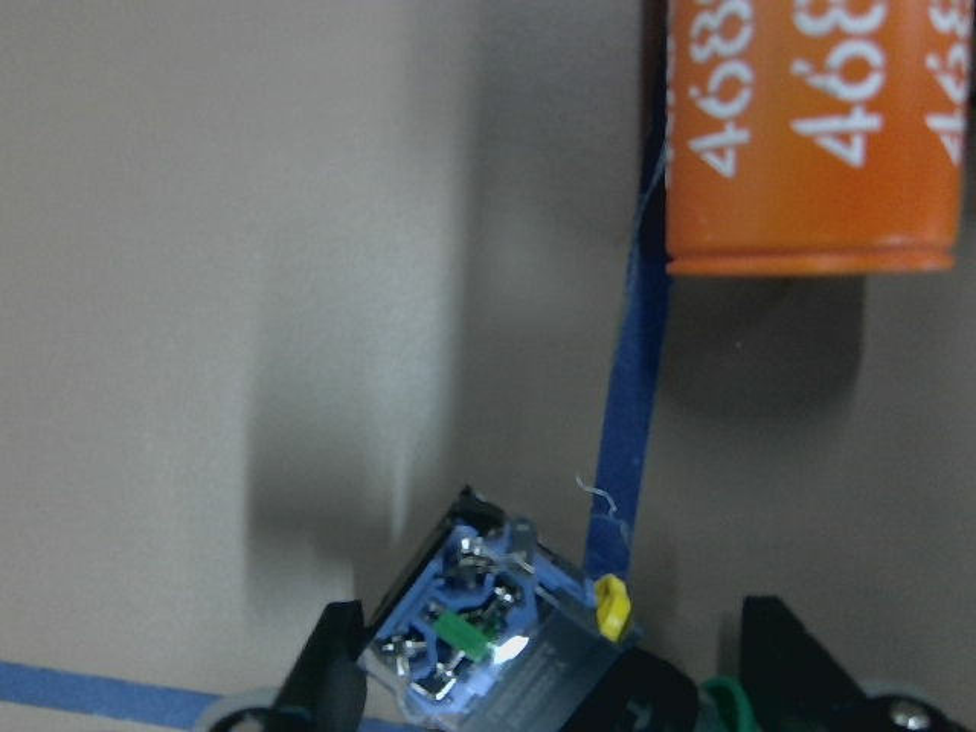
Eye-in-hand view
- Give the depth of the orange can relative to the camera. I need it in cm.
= 10.2
